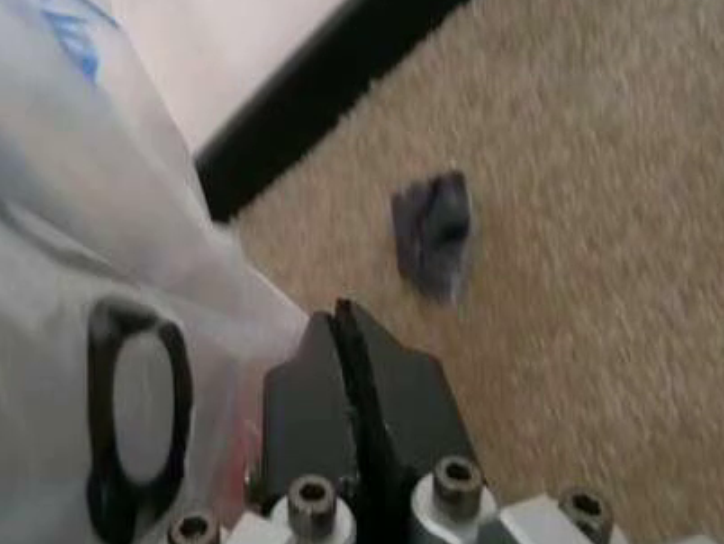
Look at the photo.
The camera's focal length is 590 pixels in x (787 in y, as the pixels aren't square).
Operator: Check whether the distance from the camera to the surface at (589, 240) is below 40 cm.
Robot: Yep.
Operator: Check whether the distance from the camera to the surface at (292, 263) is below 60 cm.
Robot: Yep.
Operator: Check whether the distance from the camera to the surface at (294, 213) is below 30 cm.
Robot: Nope.
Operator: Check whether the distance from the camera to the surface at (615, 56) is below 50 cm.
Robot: Yep.
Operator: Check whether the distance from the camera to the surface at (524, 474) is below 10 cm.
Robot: Nope.
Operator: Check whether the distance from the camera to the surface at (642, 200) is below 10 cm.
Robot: Nope.
